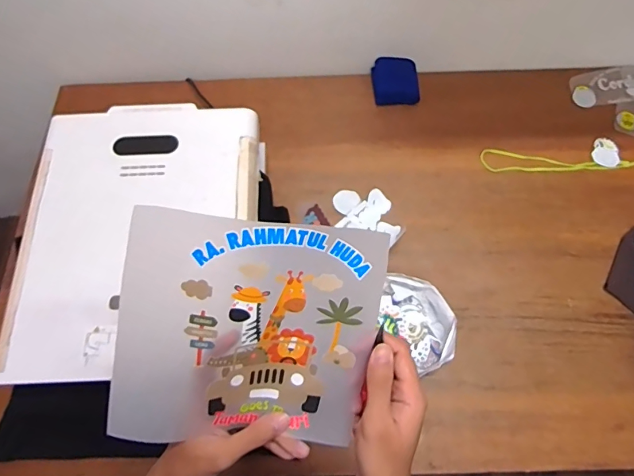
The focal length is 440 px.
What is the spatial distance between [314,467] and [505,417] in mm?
356

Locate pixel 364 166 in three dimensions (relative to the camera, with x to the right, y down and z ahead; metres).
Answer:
(0.111, -0.167, 1.022)

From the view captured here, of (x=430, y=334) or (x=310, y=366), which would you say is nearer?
(x=310, y=366)

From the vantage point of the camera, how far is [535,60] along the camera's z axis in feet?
3.595

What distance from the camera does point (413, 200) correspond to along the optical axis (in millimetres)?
985

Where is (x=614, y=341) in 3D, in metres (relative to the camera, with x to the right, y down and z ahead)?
(0.572, 0.200, 0.848)

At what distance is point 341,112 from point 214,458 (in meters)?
0.878

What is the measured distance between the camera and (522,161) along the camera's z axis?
101.1cm

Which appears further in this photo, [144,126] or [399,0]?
[399,0]

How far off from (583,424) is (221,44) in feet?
3.702

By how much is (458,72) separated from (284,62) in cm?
44.4

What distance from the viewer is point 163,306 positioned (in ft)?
1.149

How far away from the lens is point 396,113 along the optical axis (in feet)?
3.530

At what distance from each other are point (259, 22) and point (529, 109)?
27.01 inches

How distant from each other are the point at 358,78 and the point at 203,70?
1.315 ft

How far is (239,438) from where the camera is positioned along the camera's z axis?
37.4cm

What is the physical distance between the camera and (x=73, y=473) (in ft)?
2.472

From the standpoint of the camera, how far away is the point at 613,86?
110.4cm

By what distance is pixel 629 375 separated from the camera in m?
0.826

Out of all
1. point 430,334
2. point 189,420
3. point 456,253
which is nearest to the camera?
point 189,420

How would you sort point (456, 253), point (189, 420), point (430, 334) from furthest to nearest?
1. point (456, 253)
2. point (430, 334)
3. point (189, 420)

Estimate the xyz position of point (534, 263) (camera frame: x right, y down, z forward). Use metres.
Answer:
(0.455, 0.053, 0.920)

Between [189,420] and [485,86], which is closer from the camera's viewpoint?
[189,420]
